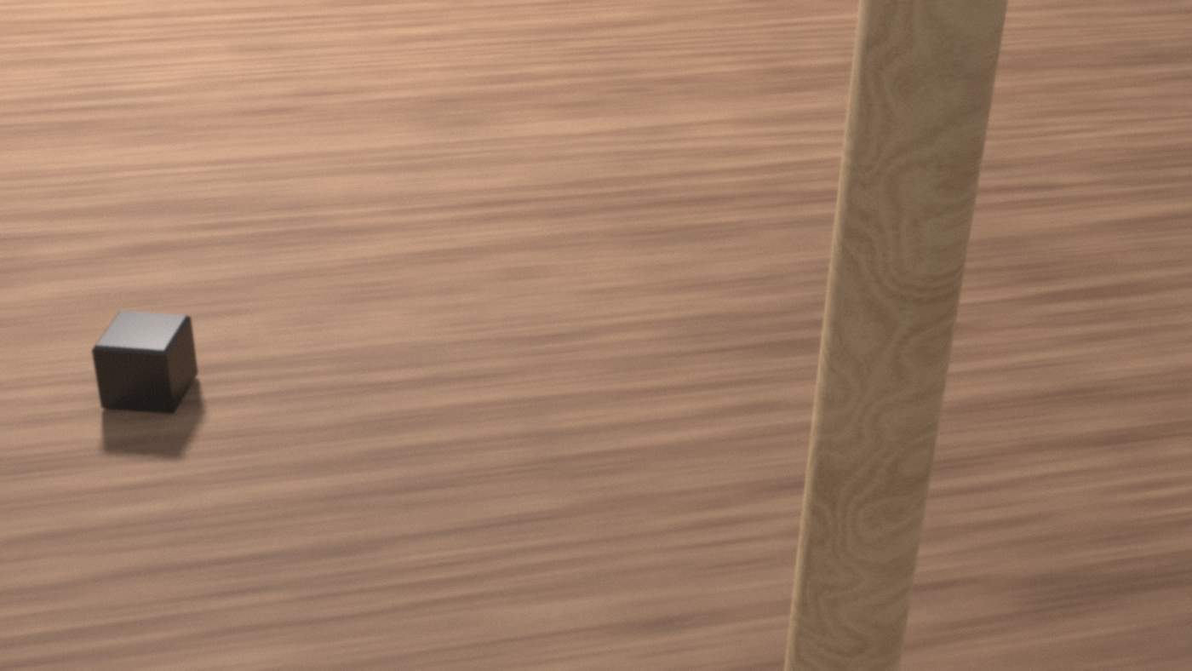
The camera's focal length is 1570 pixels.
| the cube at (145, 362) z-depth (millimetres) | 561 |
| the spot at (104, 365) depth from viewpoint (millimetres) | 563 |
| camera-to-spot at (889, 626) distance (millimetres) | 310 |
